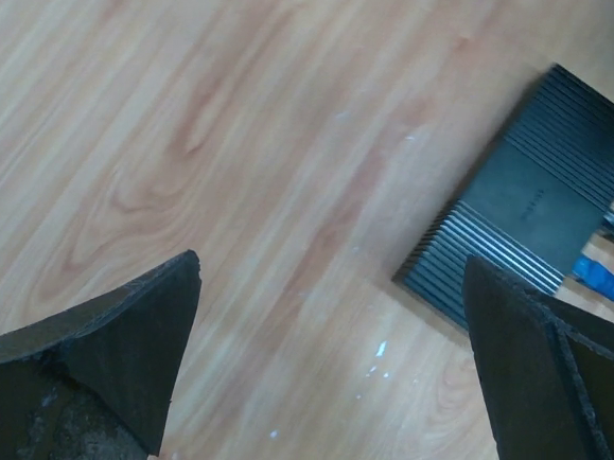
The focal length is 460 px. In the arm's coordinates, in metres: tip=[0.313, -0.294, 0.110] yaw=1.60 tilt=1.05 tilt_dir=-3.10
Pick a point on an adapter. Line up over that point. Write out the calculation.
Adapter: at (521, 220)
Going straight down, the gripper lands at: (330, 270)
Gap right in the picture: about 0.093 m
Gap up in the picture: about 0.025 m
Picture right, in the arm's axes = (cos(yaw), sin(yaw)) = (cos(1.60), sin(1.60)) = (-0.029, 1.000)
Picture up, in the arm's axes = (-sin(yaw), cos(yaw)) = (-1.000, -0.029)
Move = gap right * picture right + gap up * picture up = 0.093 * (-0.029, 1.000) + 0.025 * (-1.000, -0.029) = (-0.028, 0.092) m
Target = tip + move = (0.313, -0.294) + (-0.028, 0.092) = (0.285, -0.202) m
Length of the move = sqrt((-0.028)^2 + 0.092^2) = 0.096 m
Lined up already (within 0.02 m)? 0.096 >= 0.02, so no
